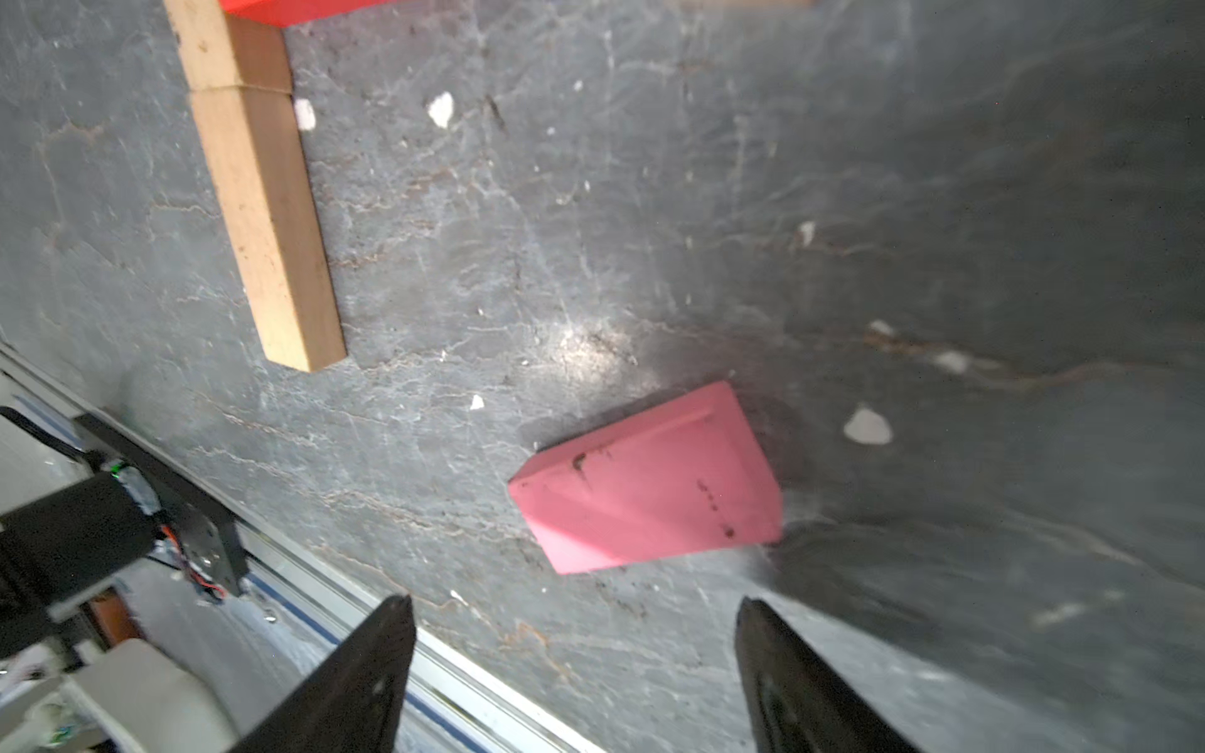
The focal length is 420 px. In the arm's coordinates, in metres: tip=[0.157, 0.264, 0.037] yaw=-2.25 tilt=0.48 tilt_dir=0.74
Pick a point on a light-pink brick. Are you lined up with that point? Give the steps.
Light-pink brick: pixel (645, 482)
Where the gripper would land: (607, 574)
Offset right in the image ≈ 0.008 m
Offset up in the image ≈ 0.028 m
Image right, in the arm's axes = (cos(yaw), sin(yaw)) = (cos(-2.25), sin(-2.25)) = (-0.628, -0.778)
Image up, in the arm's axes = (-sin(yaw), cos(yaw)) = (0.778, -0.628)
Move = offset right · image right + offset up · image up = 0.008 · (-0.628, -0.778) + 0.028 · (0.778, -0.628) = (0.017, -0.024) m
Goal = tip + move = (0.157, 0.264) + (0.017, -0.024) = (0.174, 0.240) m
Length of the move = √(0.017² + (-0.024)²) = 0.029 m
Lined up (within 0.02 m)? 0.029 ≥ 0.02, so no
